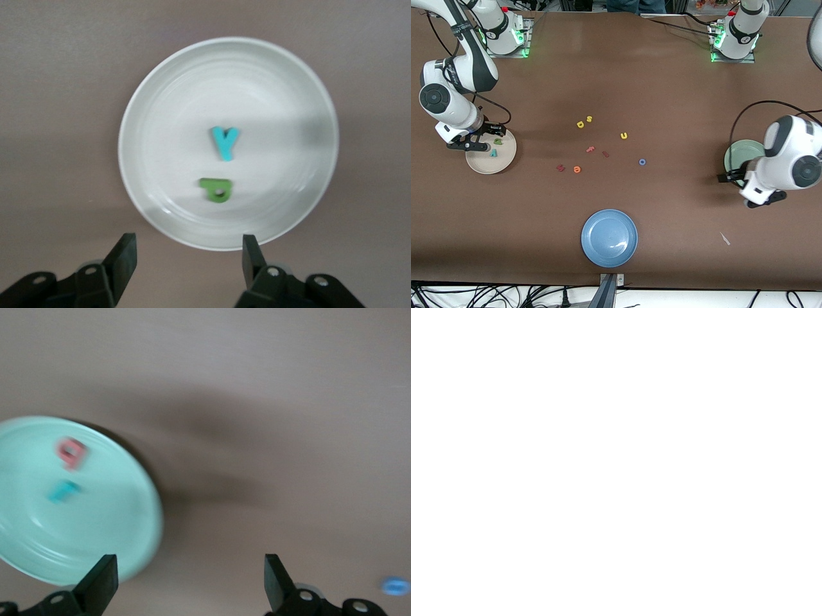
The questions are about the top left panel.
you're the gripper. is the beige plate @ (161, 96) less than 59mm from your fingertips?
No.
